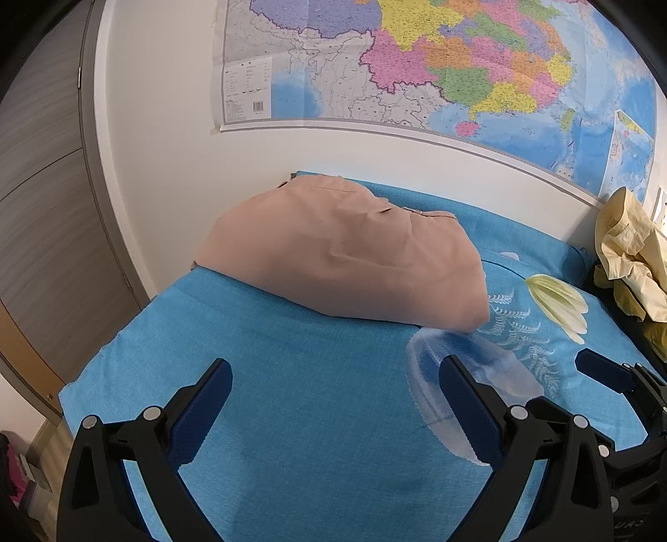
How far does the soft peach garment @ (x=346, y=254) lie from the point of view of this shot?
263 mm.
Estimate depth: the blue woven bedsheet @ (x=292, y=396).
174 mm.
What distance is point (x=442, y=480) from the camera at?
122 mm.
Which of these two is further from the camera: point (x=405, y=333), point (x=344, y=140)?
Point (x=344, y=140).
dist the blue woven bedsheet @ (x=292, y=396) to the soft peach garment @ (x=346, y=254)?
149 mm.
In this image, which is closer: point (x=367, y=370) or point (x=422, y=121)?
Point (x=367, y=370).
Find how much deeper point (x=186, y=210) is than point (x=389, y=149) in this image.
251 mm.
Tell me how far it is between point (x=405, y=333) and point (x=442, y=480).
132 mm.
